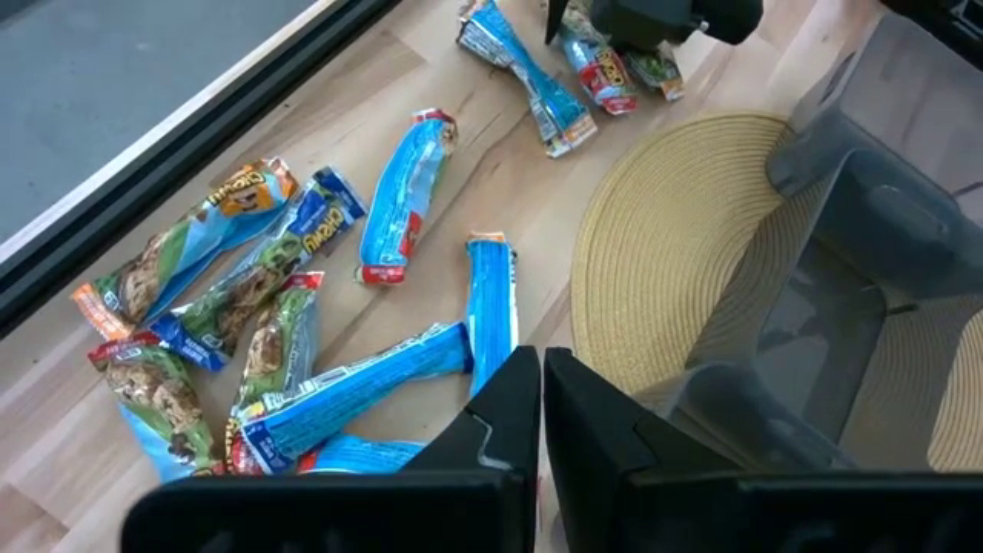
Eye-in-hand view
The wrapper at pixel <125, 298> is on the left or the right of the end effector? left
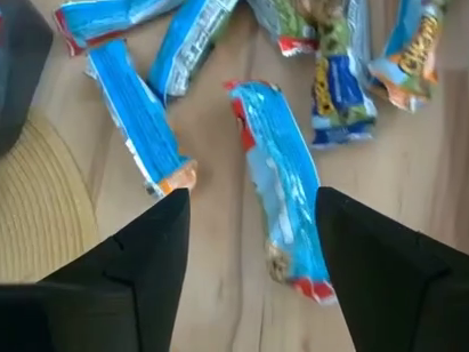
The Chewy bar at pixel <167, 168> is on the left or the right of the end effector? left
